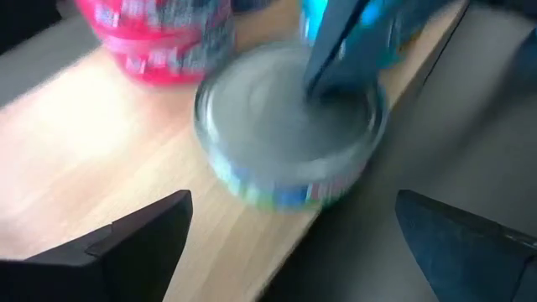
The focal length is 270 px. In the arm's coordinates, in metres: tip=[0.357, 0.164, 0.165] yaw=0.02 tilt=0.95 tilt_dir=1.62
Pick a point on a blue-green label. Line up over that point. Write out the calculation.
Blue-green label: pixel (277, 189)
Going straight down, the gripper lands at: (294, 224)
Gap right in the picture ~ -0.008 m
Gap up in the picture ~ 0.013 m
Picture right, in the arm's axes = (cos(yaw), sin(yaw)) = (cos(0.02), sin(0.02)) = (1.000, 0.020)
Picture up, in the arm's axes = (-sin(yaw), cos(yaw)) = (-0.020, 1.000)
Move = gap right * picture right + gap up * picture up = -0.008 * (1.000, 0.020) + 0.013 * (-0.020, 1.000) = (-0.008, 0.013) m
New position = tip + move = (0.357, 0.164) + (-0.008, 0.013) = (0.349, 0.177) m
Distance to move = sqrt((-0.008)**2 + 0.013**2) = 0.015 m
Lined up already (within 0.02 m)? 0.015 < 0.02, so yes
